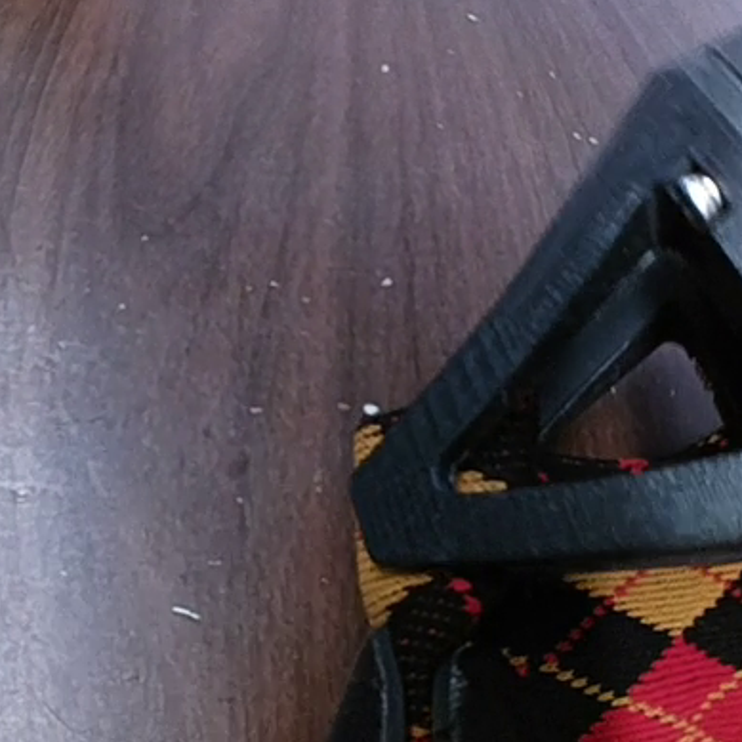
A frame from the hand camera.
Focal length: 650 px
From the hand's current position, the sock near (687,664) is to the right.
